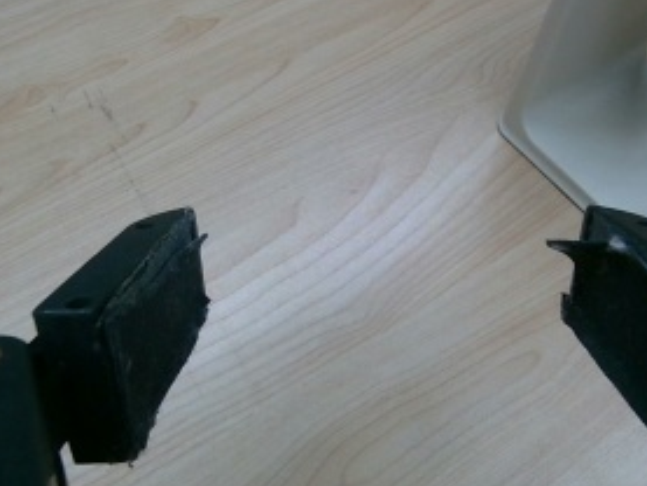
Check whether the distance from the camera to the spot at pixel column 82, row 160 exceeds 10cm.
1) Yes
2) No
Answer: 1
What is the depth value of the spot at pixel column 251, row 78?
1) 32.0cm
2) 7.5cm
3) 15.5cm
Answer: 1
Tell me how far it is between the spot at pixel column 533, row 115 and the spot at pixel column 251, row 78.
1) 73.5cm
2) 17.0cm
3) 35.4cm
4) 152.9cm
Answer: 2
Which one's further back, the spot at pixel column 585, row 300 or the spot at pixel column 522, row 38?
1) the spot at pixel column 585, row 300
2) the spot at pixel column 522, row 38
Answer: 2
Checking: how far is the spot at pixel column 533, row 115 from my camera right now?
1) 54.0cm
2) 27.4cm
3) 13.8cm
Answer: 2
